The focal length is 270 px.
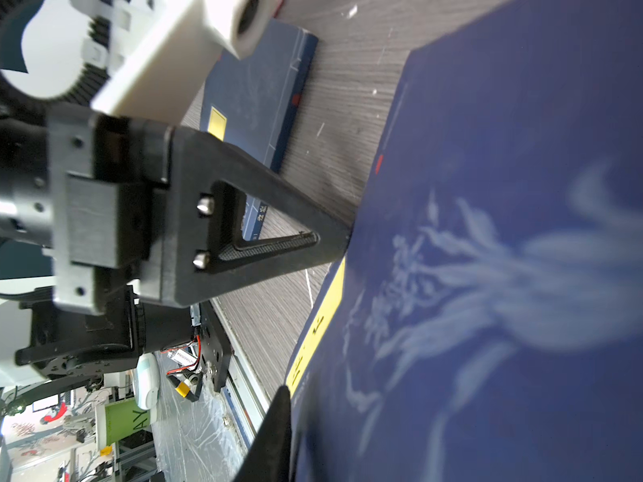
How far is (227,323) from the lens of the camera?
0.951 feet

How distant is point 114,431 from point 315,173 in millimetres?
699

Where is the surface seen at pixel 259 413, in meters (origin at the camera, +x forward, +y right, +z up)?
(0.237, -0.055, -0.142)

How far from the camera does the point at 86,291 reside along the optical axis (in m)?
0.091

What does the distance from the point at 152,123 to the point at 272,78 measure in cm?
12.0

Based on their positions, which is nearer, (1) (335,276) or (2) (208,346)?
(1) (335,276)

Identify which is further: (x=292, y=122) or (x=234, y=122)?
(x=234, y=122)

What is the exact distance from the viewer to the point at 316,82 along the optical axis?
0.166 m

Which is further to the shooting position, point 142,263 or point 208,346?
point 208,346

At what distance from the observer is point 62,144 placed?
0.264 ft

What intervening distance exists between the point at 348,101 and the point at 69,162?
0.120 metres

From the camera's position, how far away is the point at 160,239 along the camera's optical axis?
0.332ft

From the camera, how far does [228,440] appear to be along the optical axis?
0.952ft

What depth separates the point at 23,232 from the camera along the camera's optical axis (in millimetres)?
109

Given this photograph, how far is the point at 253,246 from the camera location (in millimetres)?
124

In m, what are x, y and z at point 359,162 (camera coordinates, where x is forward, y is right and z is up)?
(0.140, 0.020, 0.038)

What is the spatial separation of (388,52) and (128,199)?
0.400 feet
